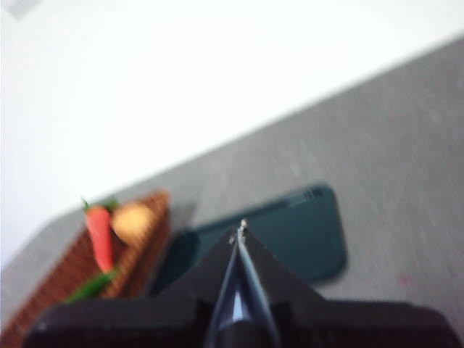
pre-approach end effector alignment for the brown wicker basket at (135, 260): left by 5 in / down by 8 in
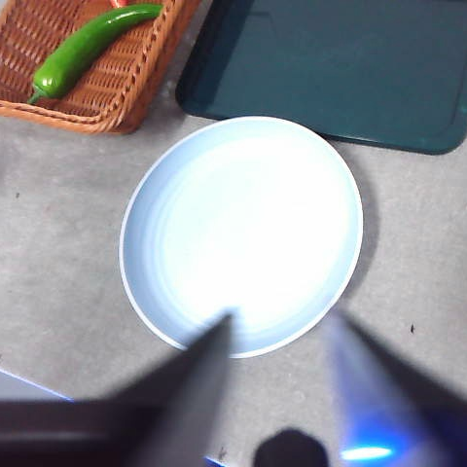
pre-approach end effector alignment for the pepper at (58, 73): left by 9 in / up by 2 in
